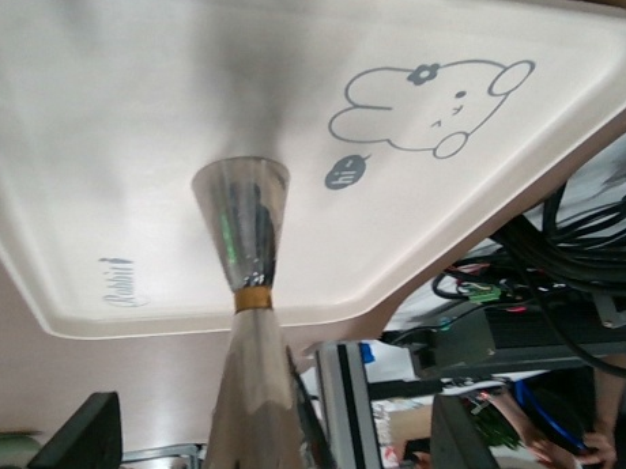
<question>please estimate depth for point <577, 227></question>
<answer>32 cm</answer>
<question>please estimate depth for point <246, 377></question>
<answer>18 cm</answer>
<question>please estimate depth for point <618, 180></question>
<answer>29 cm</answer>
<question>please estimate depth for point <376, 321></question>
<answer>46 cm</answer>
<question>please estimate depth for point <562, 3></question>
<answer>15 cm</answer>
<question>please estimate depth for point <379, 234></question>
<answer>29 cm</answer>
